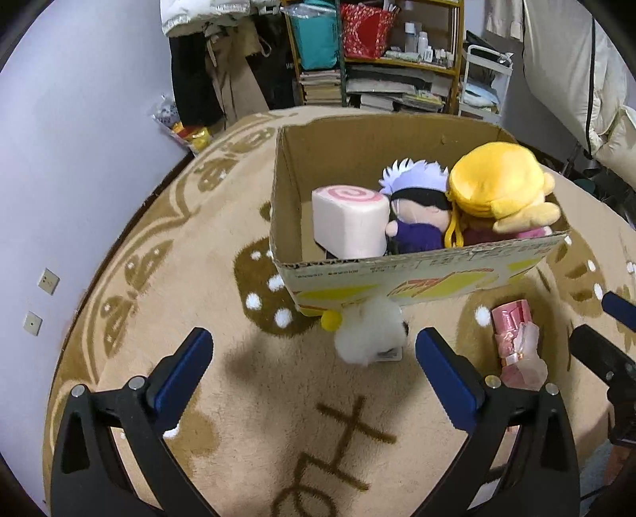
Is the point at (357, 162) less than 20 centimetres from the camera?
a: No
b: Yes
a: No
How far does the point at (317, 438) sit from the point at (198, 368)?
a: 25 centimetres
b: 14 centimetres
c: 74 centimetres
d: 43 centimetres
b: 14 centimetres
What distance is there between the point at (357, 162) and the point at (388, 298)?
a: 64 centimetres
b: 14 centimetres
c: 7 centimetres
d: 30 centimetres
b: 14 centimetres
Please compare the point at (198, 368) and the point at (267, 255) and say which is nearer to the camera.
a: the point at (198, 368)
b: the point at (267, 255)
a: the point at (198, 368)
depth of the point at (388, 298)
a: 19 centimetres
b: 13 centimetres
a: 19 centimetres
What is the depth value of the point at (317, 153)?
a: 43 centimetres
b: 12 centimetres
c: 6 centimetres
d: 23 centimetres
d: 23 centimetres
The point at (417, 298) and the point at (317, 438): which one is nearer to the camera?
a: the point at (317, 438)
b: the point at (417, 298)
a: the point at (317, 438)
